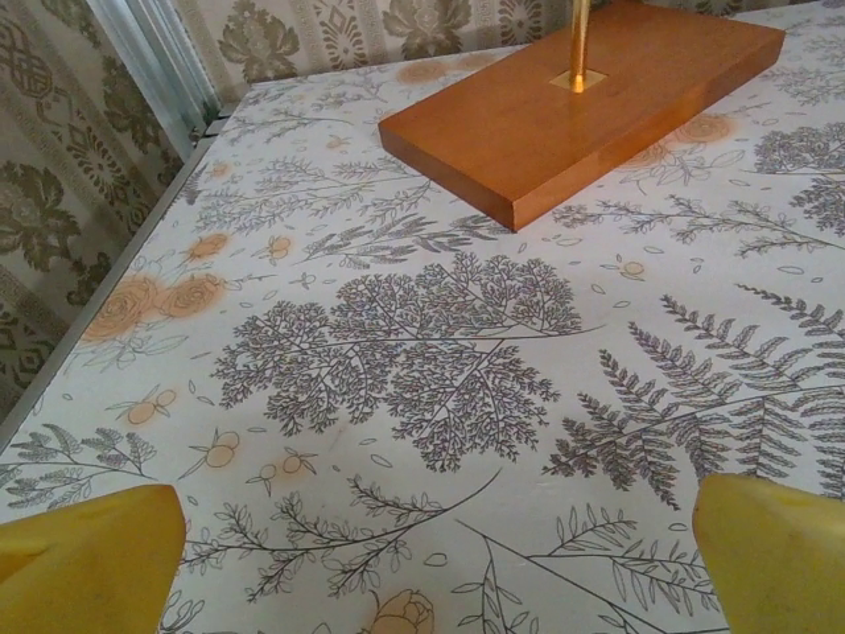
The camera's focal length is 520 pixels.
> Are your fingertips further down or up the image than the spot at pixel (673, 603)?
Up.
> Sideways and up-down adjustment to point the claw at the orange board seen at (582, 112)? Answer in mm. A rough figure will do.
Right by 81 mm; up by 51 mm.
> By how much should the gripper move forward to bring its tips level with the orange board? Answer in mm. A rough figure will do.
226 mm.
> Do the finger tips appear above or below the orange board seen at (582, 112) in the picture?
Below.
